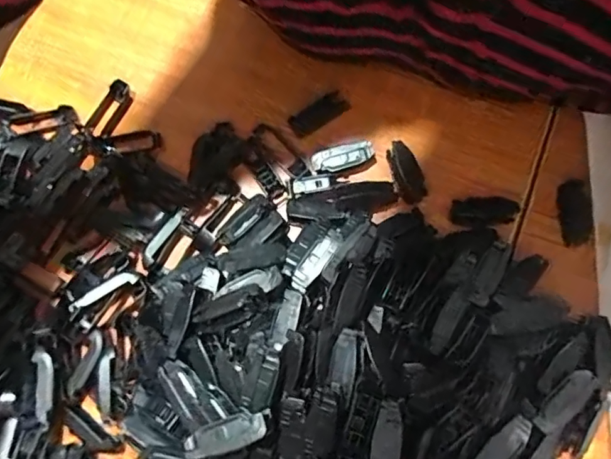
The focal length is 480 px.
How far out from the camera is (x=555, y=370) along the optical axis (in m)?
0.313

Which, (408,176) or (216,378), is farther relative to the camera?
(408,176)

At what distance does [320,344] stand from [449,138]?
20.1 cm

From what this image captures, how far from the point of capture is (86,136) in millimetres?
401

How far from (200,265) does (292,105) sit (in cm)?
15.4

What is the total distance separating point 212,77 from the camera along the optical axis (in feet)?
1.326

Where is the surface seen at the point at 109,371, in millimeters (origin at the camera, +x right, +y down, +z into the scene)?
(-142, 103, 354)

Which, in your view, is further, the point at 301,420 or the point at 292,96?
the point at 292,96

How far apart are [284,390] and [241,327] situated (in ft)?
0.166

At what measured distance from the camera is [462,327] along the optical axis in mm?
309

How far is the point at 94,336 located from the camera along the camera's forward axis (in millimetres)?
364

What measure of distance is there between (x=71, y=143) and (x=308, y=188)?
19.8 centimetres

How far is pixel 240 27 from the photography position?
42.3 centimetres

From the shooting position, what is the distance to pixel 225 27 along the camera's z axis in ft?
1.378

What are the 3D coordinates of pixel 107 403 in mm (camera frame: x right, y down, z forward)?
(-142, 125, 349)

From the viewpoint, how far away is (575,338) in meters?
0.318

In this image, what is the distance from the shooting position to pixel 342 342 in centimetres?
30.3

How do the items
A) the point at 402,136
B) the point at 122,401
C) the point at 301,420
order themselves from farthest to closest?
1. the point at 402,136
2. the point at 122,401
3. the point at 301,420

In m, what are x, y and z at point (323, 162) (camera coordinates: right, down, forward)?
(0.014, -0.052, 0.377)

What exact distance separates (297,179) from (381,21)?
5.13 inches

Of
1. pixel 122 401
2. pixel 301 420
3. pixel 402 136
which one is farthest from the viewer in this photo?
pixel 402 136

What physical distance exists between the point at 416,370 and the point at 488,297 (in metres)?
0.073
